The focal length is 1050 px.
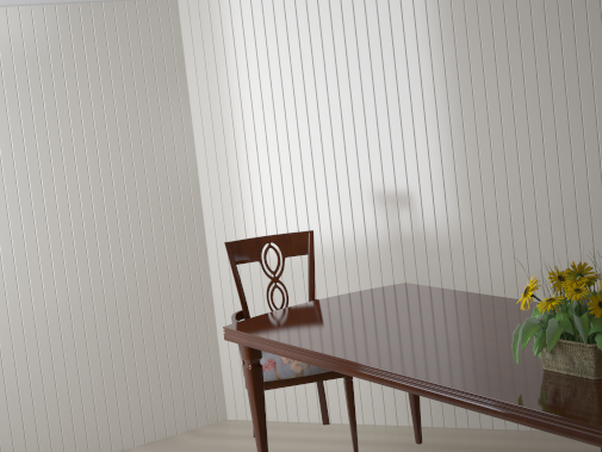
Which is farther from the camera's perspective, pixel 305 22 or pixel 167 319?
pixel 167 319

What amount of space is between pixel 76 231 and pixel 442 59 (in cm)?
170

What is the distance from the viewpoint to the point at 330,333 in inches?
121

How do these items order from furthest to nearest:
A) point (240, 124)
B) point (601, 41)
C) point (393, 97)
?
point (240, 124) > point (393, 97) > point (601, 41)

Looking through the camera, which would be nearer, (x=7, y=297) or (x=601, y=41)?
(x=601, y=41)

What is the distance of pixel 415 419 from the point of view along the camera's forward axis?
370 cm

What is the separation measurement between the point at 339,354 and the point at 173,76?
2.25 m

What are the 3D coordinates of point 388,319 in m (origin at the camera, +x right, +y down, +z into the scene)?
(0.26, 0.28, 3.18)

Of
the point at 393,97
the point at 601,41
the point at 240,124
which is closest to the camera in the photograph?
the point at 601,41

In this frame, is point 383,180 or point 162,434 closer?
point 383,180

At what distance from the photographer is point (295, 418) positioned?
479cm

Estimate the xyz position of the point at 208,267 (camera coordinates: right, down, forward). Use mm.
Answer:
(-427, 190, 4853)

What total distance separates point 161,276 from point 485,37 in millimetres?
1765

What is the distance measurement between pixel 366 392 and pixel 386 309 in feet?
4.55

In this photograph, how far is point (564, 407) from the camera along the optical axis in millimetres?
2190

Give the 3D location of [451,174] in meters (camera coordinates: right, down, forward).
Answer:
(0.61, -0.21, 4.30)

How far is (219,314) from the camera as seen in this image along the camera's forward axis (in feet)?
16.0

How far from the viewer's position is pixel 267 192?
4.66 m

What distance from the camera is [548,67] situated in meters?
4.07

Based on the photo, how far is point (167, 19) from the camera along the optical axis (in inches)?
184

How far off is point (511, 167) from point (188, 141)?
1.47 metres

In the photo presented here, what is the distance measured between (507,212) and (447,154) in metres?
0.34

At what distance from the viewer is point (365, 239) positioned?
450cm
